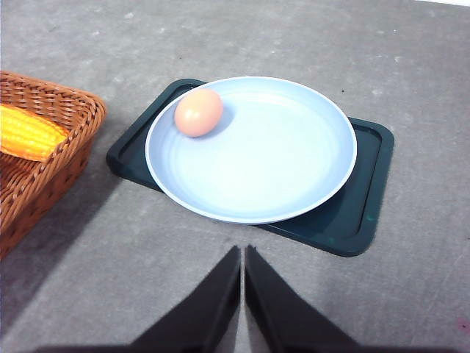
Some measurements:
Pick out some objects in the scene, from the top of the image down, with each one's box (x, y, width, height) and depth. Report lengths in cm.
brown wicker basket: [0, 71, 106, 188], 24.4 cm
light blue plate: [145, 76, 212, 148], 33.9 cm
black tray: [106, 79, 288, 178], 28.6 cm
brown egg: [174, 89, 49, 48], 32.9 cm
yellow corn: [0, 104, 68, 57], 30.2 cm

